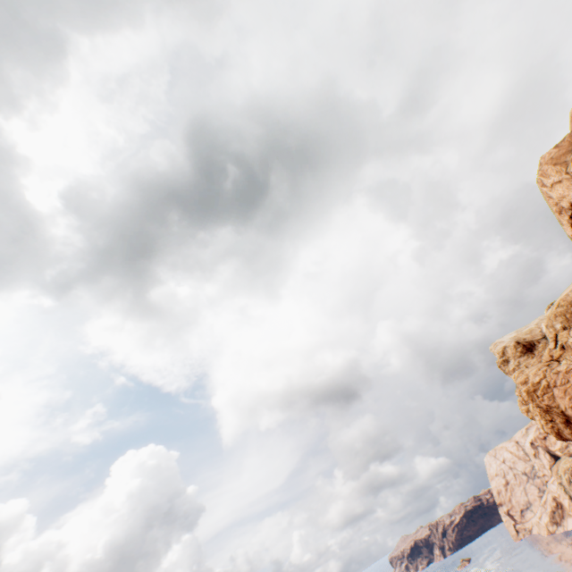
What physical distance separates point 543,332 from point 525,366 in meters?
9.76

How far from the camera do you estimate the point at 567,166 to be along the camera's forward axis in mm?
15867

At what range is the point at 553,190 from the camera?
1733 centimetres

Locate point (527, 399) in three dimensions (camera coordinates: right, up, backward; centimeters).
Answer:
(4676, -2204, -5531)

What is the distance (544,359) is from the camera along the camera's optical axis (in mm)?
56781

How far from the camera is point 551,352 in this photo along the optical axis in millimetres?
56781

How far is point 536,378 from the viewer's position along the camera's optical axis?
179ft

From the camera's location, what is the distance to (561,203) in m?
17.3

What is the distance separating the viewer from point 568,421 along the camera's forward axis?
50875 millimetres

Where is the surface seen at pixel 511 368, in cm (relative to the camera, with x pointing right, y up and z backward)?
(5173, -1895, -6556)

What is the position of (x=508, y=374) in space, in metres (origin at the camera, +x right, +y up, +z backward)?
(52.58, -20.97, -67.44)

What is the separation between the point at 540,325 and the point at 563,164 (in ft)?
222

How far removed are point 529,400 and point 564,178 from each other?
57.2 meters

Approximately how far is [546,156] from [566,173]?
3.95 meters

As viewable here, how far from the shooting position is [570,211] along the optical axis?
17812mm

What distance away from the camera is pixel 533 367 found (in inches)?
2328
